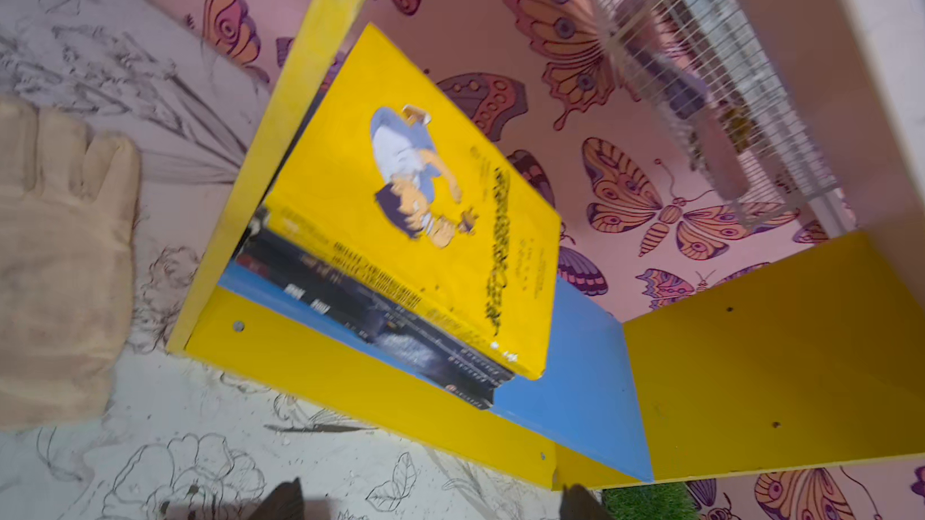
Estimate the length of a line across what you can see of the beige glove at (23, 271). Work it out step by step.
Physical size ≈ 24.1 cm
Edge pixels: (23, 102), (23, 425)
Size in pixels = 425 - 102 = 323 px
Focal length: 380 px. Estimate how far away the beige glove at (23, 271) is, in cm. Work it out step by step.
Distance from the camera = focal length * physical size / size in pixels = 380 * 24.1 / 323 = 28.4 cm
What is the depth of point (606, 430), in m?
0.42
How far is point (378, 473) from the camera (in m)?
0.39
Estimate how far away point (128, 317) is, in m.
0.30
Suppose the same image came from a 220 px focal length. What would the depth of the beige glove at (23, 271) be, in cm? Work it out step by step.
Distance from the camera = focal length * physical size / size in pixels = 220 * 24.1 / 323 = 16.4 cm
